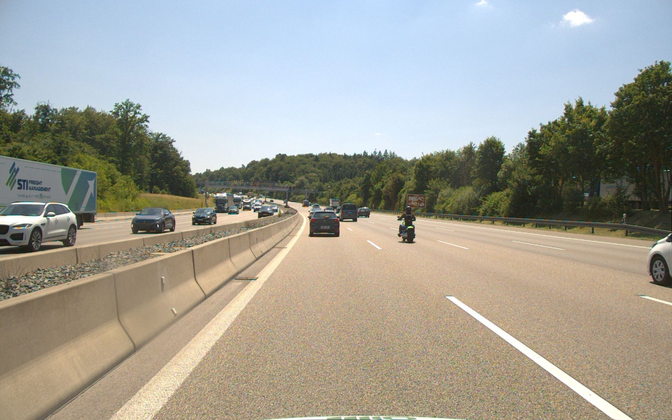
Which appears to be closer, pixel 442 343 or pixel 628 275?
pixel 442 343

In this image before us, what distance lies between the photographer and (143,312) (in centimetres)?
656

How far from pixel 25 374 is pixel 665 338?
22.0ft

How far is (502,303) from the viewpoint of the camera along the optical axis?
362 inches

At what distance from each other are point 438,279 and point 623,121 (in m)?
36.7

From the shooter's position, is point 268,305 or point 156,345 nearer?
point 156,345

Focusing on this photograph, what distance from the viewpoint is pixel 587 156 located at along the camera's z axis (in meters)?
55.5

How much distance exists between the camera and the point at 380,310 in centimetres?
839

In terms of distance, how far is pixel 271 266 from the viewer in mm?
14751

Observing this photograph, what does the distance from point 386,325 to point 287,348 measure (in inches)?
69.3

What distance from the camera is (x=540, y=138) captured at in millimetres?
61759

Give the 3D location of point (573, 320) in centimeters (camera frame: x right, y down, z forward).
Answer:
(324, 151, 788)

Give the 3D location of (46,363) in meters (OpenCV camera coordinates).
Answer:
(-2.26, 1.15, 4.34)

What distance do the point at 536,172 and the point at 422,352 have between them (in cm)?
6052

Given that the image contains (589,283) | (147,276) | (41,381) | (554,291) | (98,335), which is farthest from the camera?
(589,283)

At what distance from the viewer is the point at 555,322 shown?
25.6ft

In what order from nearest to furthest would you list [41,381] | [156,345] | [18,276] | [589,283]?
[41,381], [156,345], [18,276], [589,283]

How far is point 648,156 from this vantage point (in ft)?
145

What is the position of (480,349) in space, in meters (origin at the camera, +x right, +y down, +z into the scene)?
(1.52, 1.49, 6.21)

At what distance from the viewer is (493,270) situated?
1419 cm

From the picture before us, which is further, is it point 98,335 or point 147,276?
point 147,276

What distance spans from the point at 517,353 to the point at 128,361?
13.1ft

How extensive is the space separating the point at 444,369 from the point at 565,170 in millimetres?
56332
